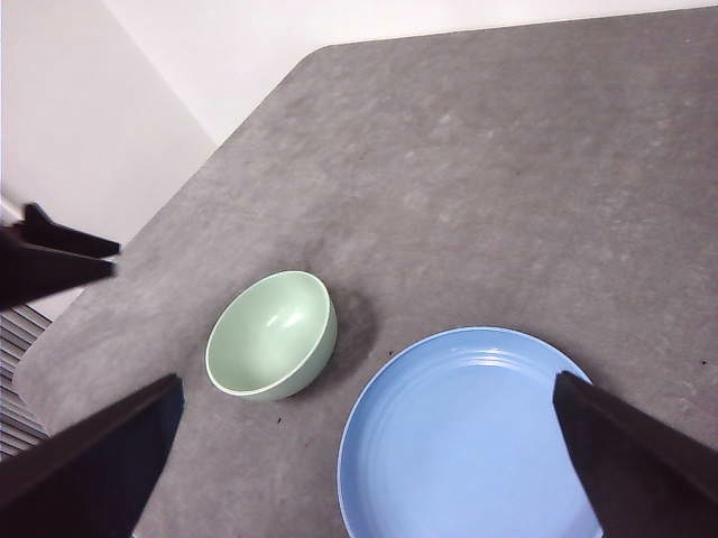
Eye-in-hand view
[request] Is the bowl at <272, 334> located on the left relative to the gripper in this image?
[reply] Yes.
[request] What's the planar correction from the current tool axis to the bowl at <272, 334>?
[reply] Left: 10.2 cm, then down: 19.0 cm.
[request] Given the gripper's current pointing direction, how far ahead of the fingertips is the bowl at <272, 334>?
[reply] About 37.3 cm.
